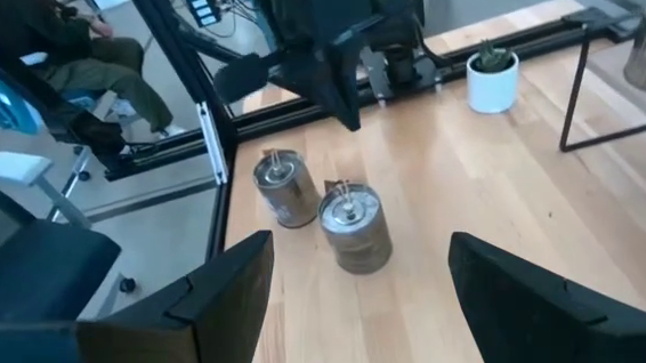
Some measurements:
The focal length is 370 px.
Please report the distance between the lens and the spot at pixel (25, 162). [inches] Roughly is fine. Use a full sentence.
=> The depth of the spot at pixel (25, 162) is 43 inches.
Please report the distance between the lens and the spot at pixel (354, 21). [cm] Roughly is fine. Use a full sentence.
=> In camera coordinates, the spot at pixel (354, 21) has a depth of 30 centimeters.
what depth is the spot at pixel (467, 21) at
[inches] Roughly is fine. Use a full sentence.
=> The range from the camera to the spot at pixel (467, 21) is 100 inches.
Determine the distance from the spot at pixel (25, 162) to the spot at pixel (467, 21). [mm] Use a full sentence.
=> Taking depth into account, the spot at pixel (25, 162) and the spot at pixel (467, 21) are 2601 millimeters apart.
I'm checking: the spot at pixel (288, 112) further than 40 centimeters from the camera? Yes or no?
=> yes
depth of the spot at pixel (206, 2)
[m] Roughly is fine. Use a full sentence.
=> The spot at pixel (206, 2) lies at roughly 1.84 meters from the camera.
